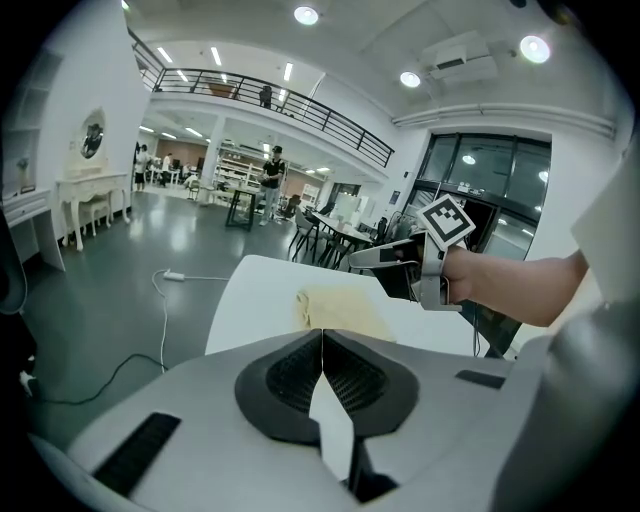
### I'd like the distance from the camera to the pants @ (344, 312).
40.7cm.

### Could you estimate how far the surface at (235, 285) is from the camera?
36.8cm.

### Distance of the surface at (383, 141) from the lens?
437.6cm.

